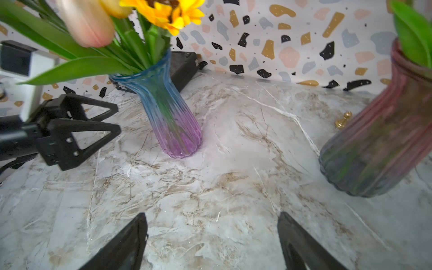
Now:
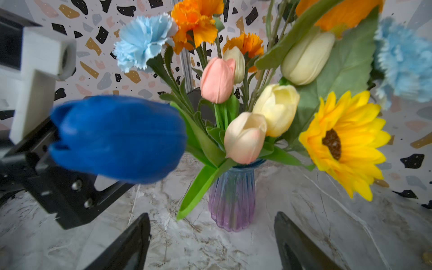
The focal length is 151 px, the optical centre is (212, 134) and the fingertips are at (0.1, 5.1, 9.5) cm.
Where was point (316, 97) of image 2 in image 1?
out of view
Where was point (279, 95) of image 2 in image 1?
out of view
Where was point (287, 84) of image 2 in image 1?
out of view
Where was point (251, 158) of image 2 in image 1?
[96, 33]
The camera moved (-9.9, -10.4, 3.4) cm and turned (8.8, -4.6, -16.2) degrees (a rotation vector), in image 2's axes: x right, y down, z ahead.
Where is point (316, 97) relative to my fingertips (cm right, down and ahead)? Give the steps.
Same point in image 1: out of view, so can't triangulate
Depth by eye: about 14.2 cm
Right of the camera: about 9.7 cm
Down from the camera: about -3.2 cm
Offset = (right, down, depth) - fingertips = (9.7, -3.2, 14.2) - (0.1, 5.1, 9.5) = (9.6, -8.3, 4.7) cm
Would the fingertips close on that exact spot? no
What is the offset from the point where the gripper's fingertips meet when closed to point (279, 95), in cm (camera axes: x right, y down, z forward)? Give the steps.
Same point in image 1: out of view, so can't triangulate
Depth by eye: about 11.4 cm
Right of the camera: about 5.0 cm
Down from the camera: about -2.7 cm
Offset = (right, down, depth) - fingertips = (5.0, -2.7, 11.4) - (0.1, 5.1, 9.5) = (4.9, -7.8, 1.9) cm
Would the fingertips close on that exact spot? no
